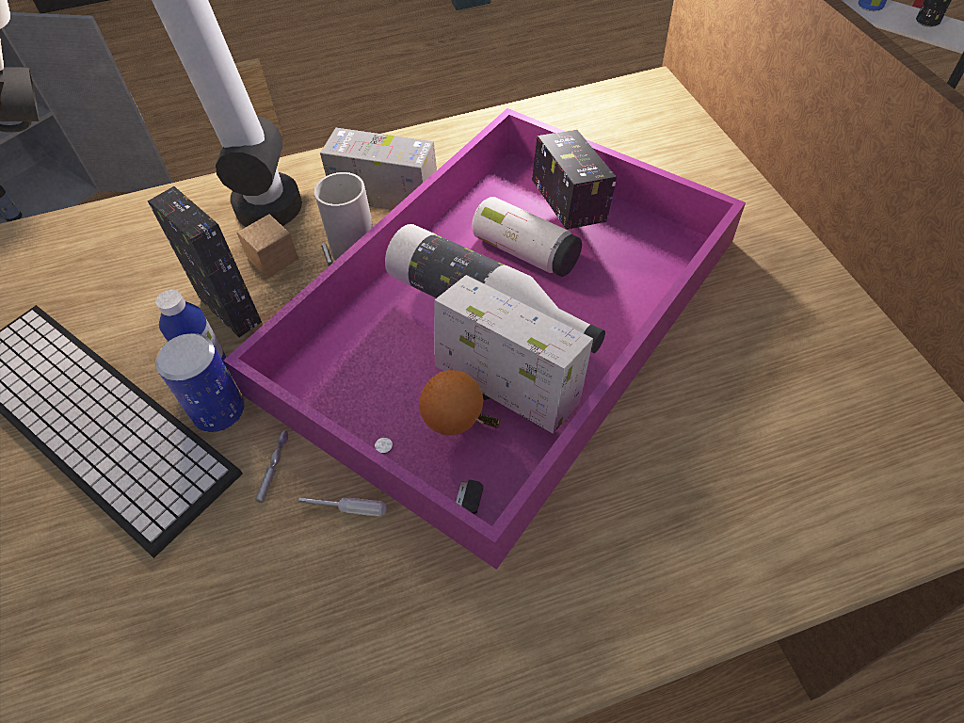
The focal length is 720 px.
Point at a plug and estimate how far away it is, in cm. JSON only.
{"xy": [470, 495], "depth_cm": 82.5}
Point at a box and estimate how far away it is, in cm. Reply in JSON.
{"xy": [205, 260], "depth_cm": 86.9}
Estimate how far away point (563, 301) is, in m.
1.000
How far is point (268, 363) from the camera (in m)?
0.926
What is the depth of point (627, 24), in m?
3.039
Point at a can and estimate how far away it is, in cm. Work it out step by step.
Pixel: (200, 382)
Endpoints: (173, 339), (230, 425)
Size in pixels = √((230 − 173)² + (425 − 339)²) = 103 px
True size ≈ 12.8 cm
Distance = focal length × true size ÷ size in pixels = 720 × 12.8 ÷ 103 = 89.5 cm
